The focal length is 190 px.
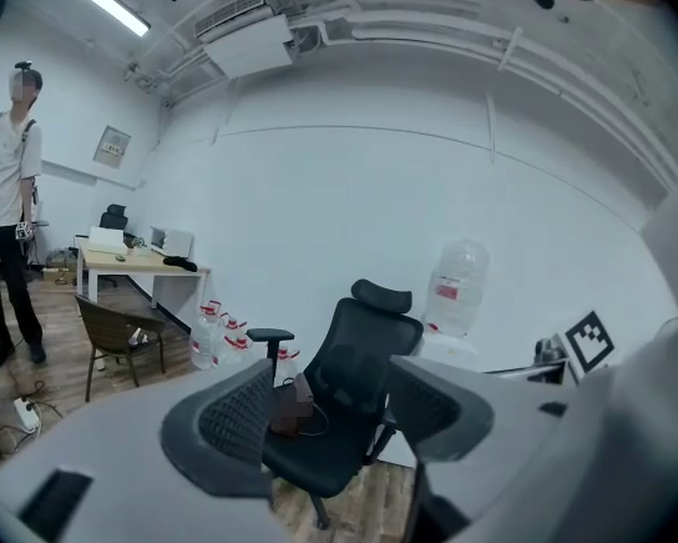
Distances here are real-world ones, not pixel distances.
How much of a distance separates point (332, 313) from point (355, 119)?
149.9cm

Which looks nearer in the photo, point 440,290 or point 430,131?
point 440,290

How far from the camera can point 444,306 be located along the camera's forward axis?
2.975 ft

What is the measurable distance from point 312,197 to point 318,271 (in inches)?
21.21

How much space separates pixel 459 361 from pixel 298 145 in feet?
5.981

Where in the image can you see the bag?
(293, 406)

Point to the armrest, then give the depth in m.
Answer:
[269, 336], 0.722 m

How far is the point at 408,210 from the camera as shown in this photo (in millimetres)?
1146

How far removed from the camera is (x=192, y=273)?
1317mm

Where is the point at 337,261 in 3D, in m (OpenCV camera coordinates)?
(-0.012, -0.066, 1.244)

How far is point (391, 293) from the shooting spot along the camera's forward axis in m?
1.063

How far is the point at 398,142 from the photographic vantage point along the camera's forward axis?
45.70 inches

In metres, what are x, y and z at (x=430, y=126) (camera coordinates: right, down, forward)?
(0.696, -1.061, 1.108)

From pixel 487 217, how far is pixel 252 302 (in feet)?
5.886

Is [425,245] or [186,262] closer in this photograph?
[425,245]

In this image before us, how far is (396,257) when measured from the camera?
3.806 feet

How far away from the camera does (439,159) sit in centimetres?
109.8

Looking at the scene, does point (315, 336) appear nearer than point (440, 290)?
No

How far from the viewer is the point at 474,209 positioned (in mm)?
1049
